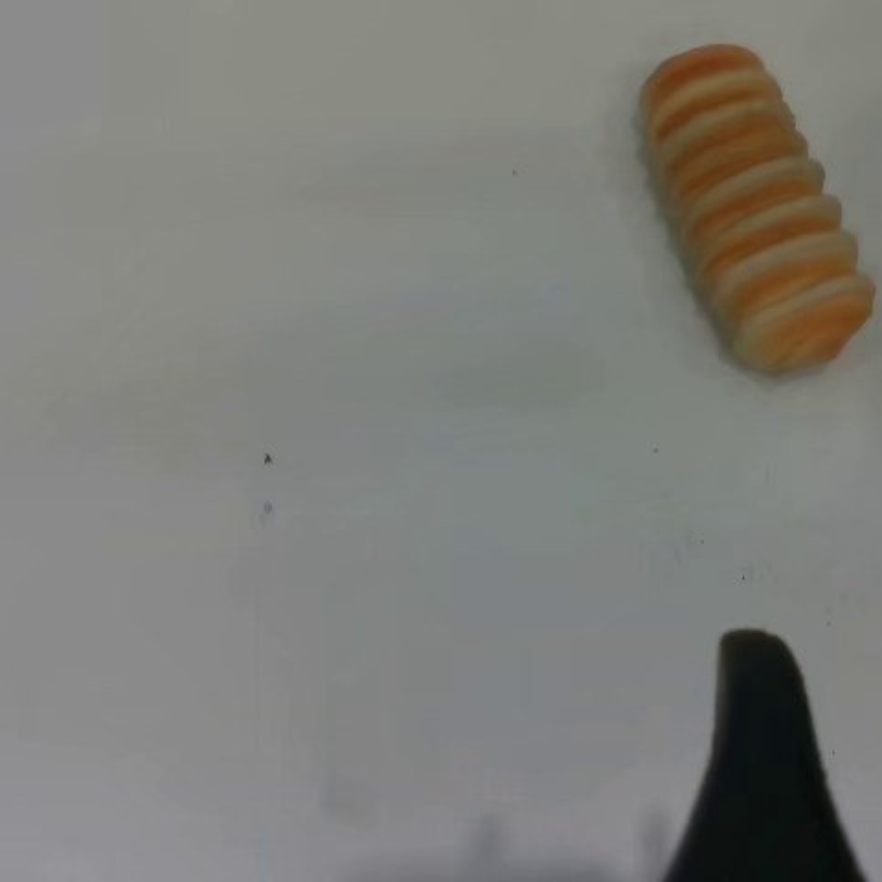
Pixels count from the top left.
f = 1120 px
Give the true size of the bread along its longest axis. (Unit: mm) 145 millimetres
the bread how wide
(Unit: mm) 65 millimetres
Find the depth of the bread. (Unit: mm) 452 millimetres
